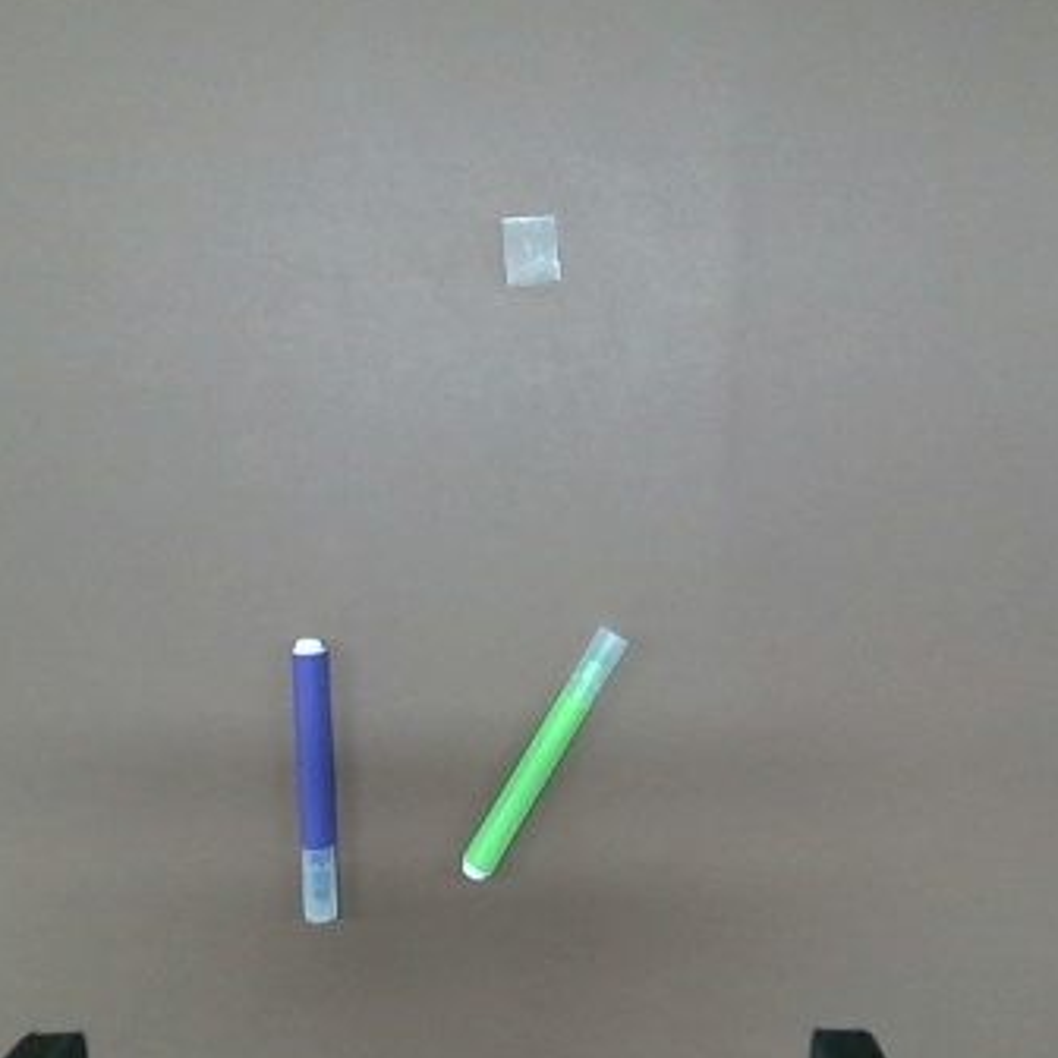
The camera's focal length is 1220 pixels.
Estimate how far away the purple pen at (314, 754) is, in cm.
56.6
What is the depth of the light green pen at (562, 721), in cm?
55.0
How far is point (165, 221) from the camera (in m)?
0.52
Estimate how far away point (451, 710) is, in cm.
55.2
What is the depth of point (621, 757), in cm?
55.6
